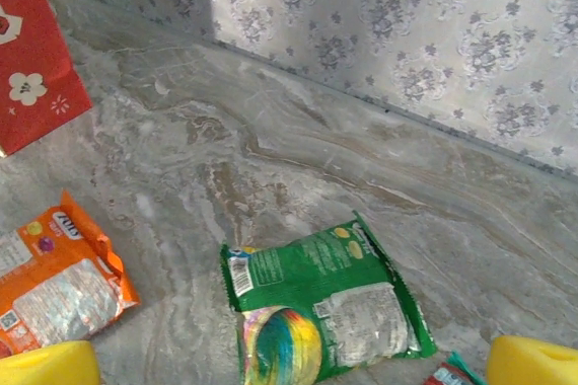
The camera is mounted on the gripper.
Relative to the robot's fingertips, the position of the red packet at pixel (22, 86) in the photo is higher.
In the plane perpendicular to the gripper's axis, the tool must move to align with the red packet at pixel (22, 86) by 0.268 meters to the left and 0.014 meters up.
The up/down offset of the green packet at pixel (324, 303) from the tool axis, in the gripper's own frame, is 0.121 meters down.
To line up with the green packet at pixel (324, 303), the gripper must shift right.
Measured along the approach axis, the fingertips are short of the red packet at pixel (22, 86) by 0.341 meters.
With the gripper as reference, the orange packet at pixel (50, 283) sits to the left.
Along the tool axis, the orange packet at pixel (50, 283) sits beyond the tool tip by 0.187 meters.
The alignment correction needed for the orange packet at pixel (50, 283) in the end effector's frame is 0.189 meters to the left and 0.114 meters down.
